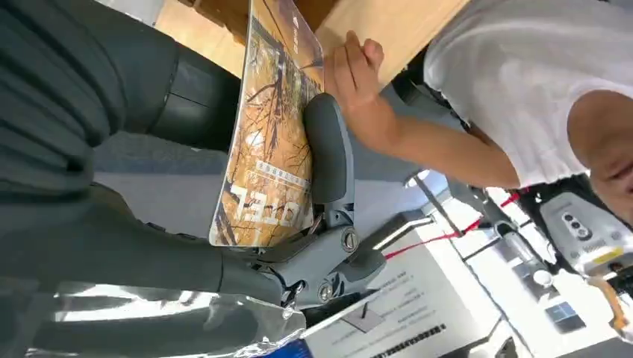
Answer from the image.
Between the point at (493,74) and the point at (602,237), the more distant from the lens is the point at (602,237).
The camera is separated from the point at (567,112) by 64 centimetres.
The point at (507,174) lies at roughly 73 centimetres from the camera.
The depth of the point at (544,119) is 67 centimetres.
